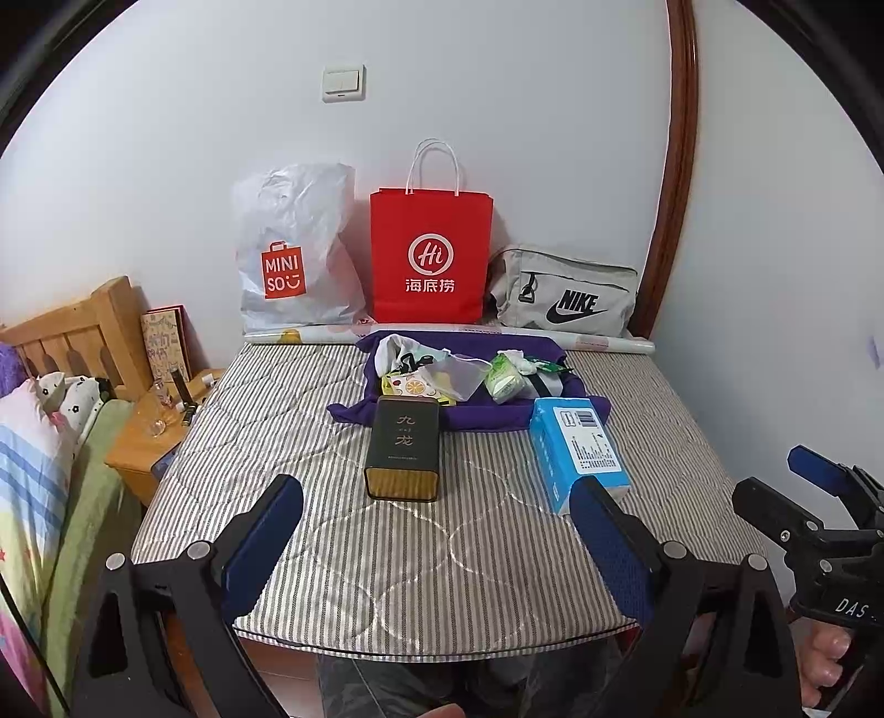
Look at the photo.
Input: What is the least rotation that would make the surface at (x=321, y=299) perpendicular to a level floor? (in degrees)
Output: About 5 degrees.
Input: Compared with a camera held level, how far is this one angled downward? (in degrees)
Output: About 34 degrees.
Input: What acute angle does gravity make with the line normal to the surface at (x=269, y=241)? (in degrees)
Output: About 79 degrees.
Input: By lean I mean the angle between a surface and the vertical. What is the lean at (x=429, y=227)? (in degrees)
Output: About 2 degrees.
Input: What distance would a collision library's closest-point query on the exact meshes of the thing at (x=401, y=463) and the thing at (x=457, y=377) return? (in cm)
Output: About 6cm.
